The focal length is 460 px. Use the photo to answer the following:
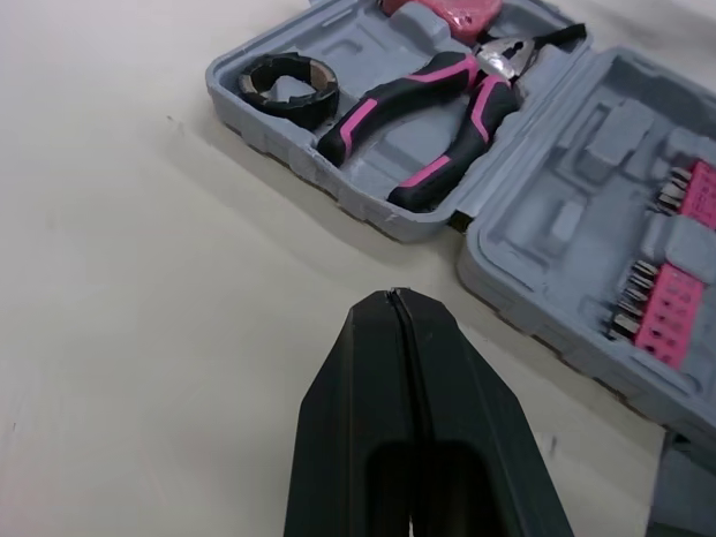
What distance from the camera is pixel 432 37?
0.238m

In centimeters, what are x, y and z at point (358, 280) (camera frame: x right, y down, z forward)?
(0.0, 0.4, 16.6)

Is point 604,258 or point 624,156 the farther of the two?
point 624,156

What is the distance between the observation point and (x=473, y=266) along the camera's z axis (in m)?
0.157

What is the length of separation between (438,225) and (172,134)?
0.387 ft

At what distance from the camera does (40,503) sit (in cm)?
11.6

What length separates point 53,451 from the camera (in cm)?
12.2

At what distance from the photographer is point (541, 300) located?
149 millimetres

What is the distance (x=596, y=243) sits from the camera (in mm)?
183

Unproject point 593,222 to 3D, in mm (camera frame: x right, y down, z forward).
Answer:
(98, -19, 189)

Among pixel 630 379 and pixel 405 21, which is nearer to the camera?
pixel 630 379

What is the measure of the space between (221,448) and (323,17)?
0.204 m

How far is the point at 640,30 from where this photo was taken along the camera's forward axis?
1.034 feet

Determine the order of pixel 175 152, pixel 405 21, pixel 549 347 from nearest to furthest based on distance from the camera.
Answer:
pixel 549 347, pixel 175 152, pixel 405 21

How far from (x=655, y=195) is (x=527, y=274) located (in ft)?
0.321

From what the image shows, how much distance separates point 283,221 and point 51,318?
8.2cm

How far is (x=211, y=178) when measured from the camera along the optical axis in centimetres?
18.2

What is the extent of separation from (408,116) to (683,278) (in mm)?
129

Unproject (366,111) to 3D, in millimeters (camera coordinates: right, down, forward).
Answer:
(3, -65, 187)

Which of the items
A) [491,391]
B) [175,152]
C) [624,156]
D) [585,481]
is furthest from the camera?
[624,156]

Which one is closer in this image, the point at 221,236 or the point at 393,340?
the point at 393,340

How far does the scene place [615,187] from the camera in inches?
7.91

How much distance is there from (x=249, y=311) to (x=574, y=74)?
0.208 m
